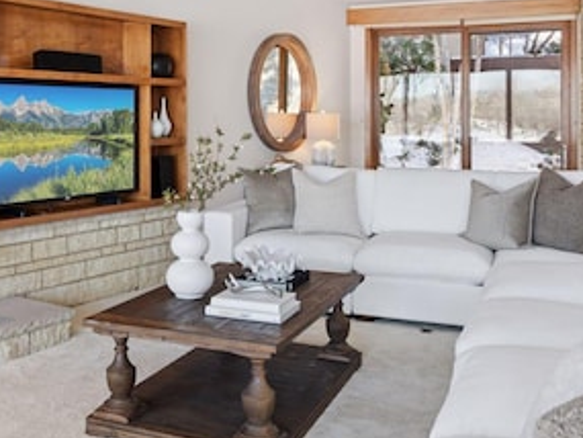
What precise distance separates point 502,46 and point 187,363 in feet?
18.6

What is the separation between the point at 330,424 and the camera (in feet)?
10.1

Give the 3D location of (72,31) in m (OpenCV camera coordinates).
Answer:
(-1.44, -1.23, 4.76)

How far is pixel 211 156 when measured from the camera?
6033mm

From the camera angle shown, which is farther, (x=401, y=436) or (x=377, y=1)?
(x=377, y=1)

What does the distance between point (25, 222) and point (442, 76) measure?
5.29 m

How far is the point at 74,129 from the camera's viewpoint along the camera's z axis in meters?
4.56

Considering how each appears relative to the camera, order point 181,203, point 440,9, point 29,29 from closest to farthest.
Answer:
point 29,29 → point 181,203 → point 440,9

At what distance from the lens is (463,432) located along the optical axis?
2.07 metres

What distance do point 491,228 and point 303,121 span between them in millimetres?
3047

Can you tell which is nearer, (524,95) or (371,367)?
(371,367)

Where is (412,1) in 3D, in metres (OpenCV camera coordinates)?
(1.25, -2.28, 7.86)

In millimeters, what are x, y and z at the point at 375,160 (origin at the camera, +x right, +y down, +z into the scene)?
(918, -665, 8573)

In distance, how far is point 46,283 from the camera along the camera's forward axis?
177 inches

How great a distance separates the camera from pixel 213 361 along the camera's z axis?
3549 millimetres

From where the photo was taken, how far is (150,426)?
2870 millimetres

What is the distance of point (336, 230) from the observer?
16.3ft

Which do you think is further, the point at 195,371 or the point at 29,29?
the point at 29,29

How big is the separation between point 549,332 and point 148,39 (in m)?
3.35

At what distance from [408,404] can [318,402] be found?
42cm

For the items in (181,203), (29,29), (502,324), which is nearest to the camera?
(502,324)

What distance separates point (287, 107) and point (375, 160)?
5.50 feet

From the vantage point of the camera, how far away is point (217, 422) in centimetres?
291
